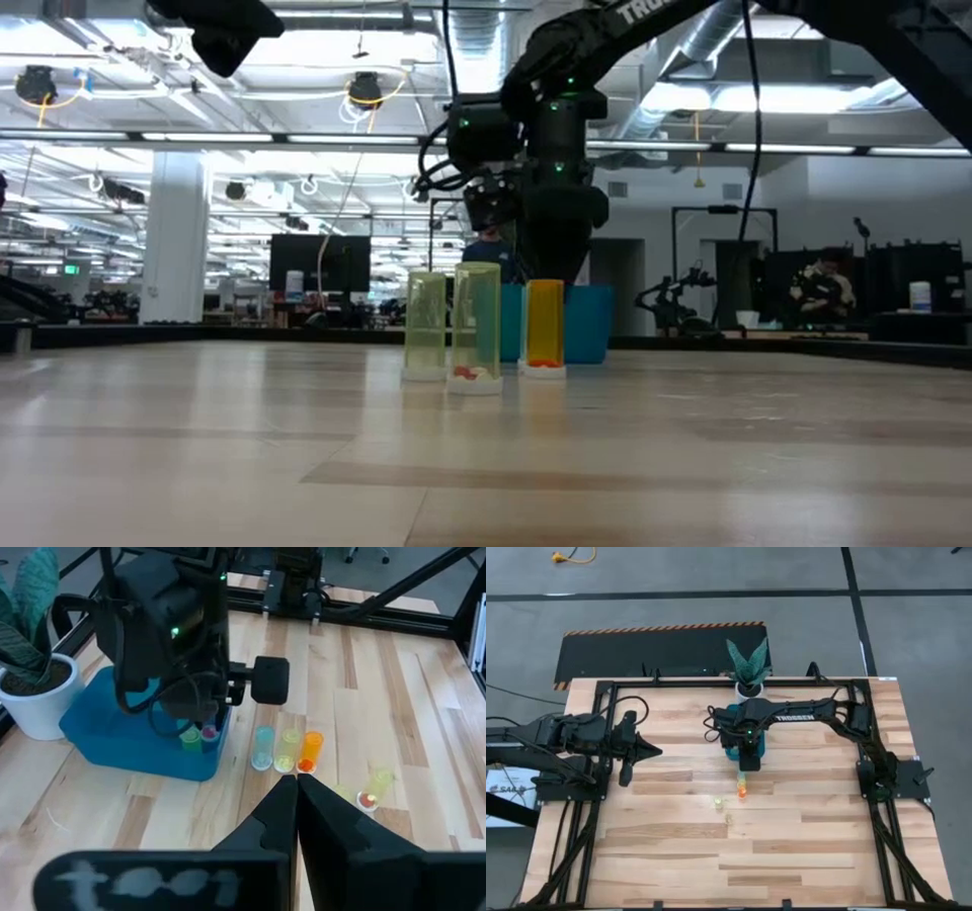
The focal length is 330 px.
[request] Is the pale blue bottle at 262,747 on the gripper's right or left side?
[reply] left
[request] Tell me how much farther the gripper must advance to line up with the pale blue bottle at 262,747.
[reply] approx. 27.4 cm
